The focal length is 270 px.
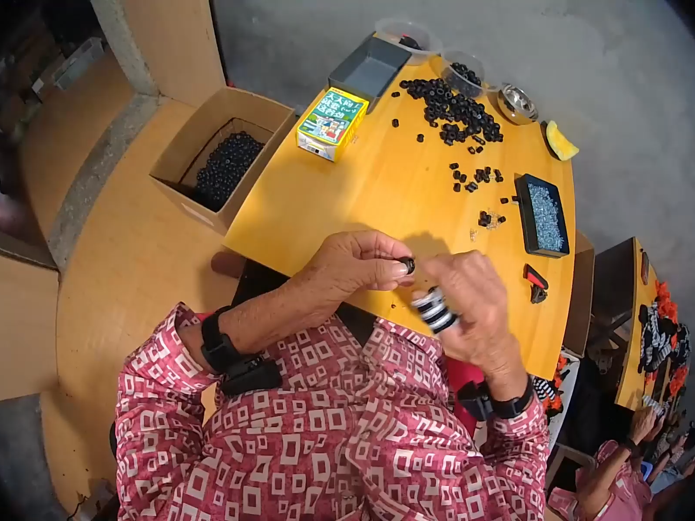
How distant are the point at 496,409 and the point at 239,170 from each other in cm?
91.1

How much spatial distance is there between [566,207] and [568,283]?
0.596 ft

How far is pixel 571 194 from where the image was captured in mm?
456

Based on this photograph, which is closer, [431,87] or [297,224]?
[297,224]

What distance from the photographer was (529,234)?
380mm

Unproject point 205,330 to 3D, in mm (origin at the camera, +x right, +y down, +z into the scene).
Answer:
(-141, 69, 233)

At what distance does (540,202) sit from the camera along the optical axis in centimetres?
40.7

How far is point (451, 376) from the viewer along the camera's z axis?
15.15 inches

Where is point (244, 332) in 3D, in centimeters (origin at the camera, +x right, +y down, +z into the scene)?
(-9.8, 6.8, 23.4)

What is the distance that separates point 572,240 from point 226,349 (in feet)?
2.119

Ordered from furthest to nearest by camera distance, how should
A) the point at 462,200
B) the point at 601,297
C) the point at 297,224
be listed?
the point at 601,297 → the point at 462,200 → the point at 297,224

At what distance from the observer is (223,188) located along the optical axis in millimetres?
790

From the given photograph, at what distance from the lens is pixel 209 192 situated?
78.2 cm

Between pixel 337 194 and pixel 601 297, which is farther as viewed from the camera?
pixel 601 297

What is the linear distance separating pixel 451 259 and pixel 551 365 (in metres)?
0.358

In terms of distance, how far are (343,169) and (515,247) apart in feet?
1.007

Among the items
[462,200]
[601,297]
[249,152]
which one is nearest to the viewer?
[462,200]

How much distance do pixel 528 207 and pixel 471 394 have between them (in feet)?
1.061

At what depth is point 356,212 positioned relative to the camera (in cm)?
35.3

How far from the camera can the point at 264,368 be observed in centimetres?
25.1

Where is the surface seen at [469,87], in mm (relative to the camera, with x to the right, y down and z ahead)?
(257, -373, 441)

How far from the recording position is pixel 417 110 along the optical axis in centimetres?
41.1
